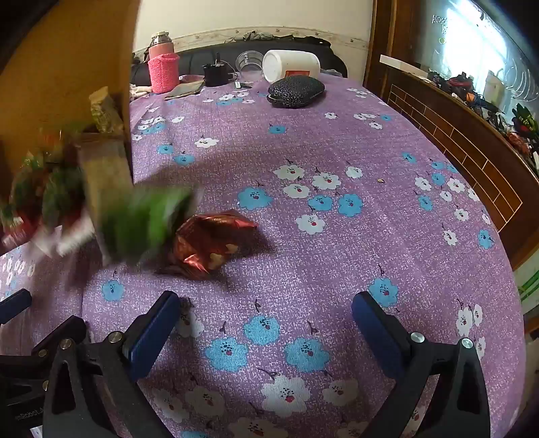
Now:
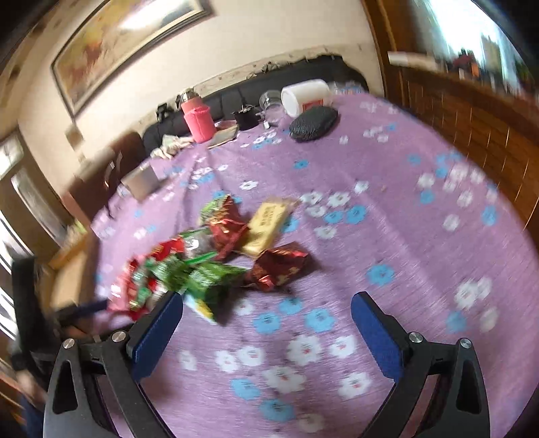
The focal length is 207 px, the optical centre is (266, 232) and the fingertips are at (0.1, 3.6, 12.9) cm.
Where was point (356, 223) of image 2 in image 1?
[351, 215]
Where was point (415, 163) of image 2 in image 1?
[412, 162]
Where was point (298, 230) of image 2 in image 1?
[272, 212]
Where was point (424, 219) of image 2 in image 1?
[424, 227]
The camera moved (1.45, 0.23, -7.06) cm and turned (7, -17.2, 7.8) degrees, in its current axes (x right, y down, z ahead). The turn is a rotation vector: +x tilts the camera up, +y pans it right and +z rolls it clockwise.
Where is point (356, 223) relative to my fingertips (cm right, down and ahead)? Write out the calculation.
Match in image 1: (351, 215)
Lens distortion: small
Corrected for the turn = (351, 215) rotated by (-7, 17.2, -7.8) degrees = (433, 221)
Parallax in x = 433 − 356 = 77 px
Pixels from centre = 433 − 266 = 167 px
Depth = (focal length × move right − pixels from centre × move ahead) ÷ parallax = (207 × 1.45 − 167 × (-7.06)) ÷ 77 = (300.15 − (-1179.02)) ÷ 77 = 1479.17 ÷ 77 = 19.2 cm
Right of the camera ≈ 8.9 cm
Down from the camera ≈ -0.9 cm
From the fingertips = (right, down, depth) − fingertips = (8.9, -0.9, 19.2) − (0.1, 3.6, 12.9) = (8.8, -4.5, 6.3) cm
Between the fingers? no
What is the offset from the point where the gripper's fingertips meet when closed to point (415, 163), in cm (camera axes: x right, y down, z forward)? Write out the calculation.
Match in image 1: (412, 162)
Lens distortion: large, but it has little effect on this depth
Corrected for the turn = (412, 162) rotated by (-7, 17.2, -7.8) degrees = (509, 143)
Parallax in x = 509 − 415 = 94 px
Pixels from centre = 509 − 266 = 243 px
Depth = (focal length × move right − pixels from centre × move ahead) ÷ parallax = (207 × 1.45 − 243 × (-7.06)) ÷ 94 = (300.15 − (-1715.58)) ÷ 94 = 2015.73 ÷ 94 = 21.4 cm
Right of the camera ≈ 20.1 cm
Down from the camera ≈ -9.4 cm
From the fingertips = (right, down, depth) − fingertips = (20.1, -9.4, 21.4) − (0.1, 3.6, 12.9) = (20.0, -13.0, 8.5) cm
Between the fingers? no
